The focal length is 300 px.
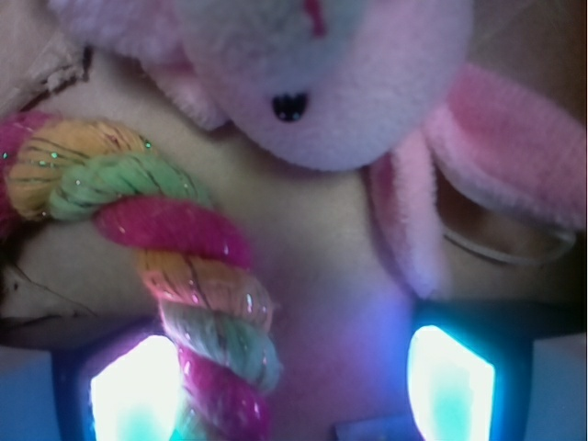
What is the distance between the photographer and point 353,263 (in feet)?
0.273

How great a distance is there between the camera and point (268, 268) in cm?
8.4

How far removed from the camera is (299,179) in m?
0.083

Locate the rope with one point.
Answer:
(197, 294)

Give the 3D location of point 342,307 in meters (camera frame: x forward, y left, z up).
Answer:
(0.083, -0.017, -0.023)

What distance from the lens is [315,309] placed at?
0.274 ft

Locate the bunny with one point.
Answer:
[367, 83]

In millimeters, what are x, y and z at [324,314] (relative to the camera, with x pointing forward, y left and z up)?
(84, -13, -25)

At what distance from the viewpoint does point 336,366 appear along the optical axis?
8.4 cm

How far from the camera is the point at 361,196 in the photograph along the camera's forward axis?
83 millimetres

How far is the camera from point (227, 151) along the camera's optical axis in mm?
83

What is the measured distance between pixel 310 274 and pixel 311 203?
0.064 feet

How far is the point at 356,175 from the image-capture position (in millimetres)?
82

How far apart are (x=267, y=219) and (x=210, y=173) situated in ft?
0.066
